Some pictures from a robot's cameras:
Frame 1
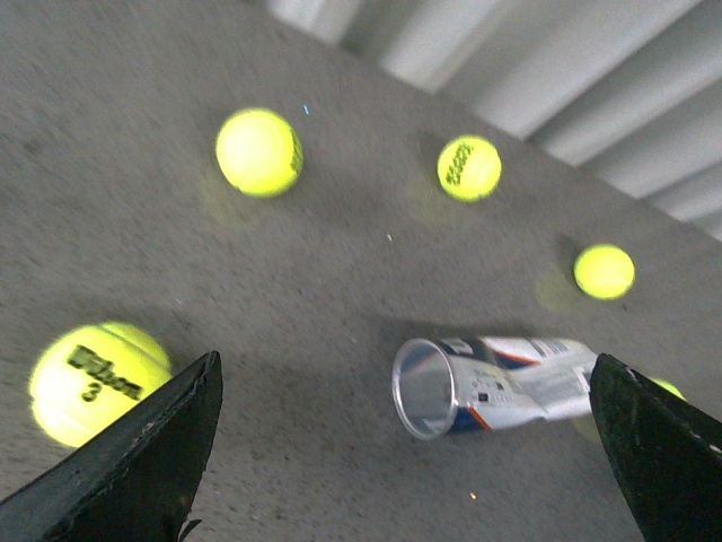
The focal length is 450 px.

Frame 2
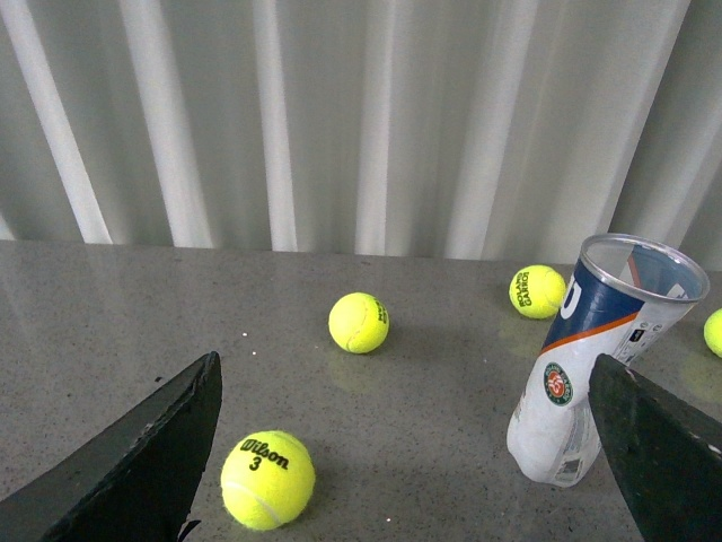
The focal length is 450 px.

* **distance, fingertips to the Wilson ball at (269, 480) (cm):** 25.2
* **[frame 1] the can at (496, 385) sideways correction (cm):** right 9.9
